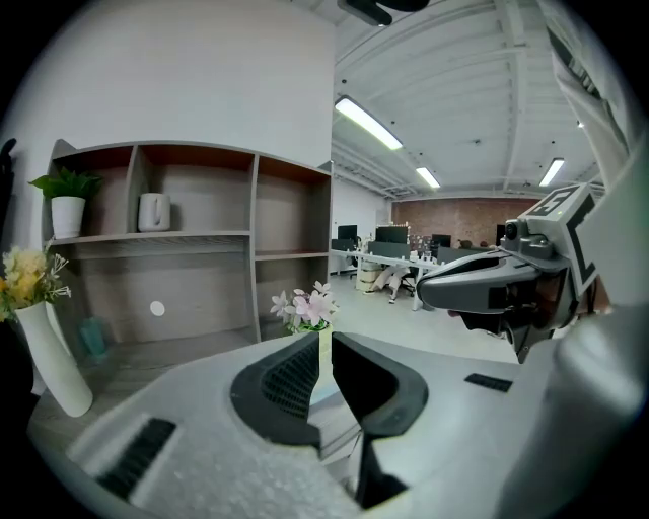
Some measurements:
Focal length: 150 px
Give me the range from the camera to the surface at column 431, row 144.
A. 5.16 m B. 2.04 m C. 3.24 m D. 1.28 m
B.
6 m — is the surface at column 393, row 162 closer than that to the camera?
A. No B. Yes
B.
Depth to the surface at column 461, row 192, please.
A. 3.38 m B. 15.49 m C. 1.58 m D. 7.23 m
A.
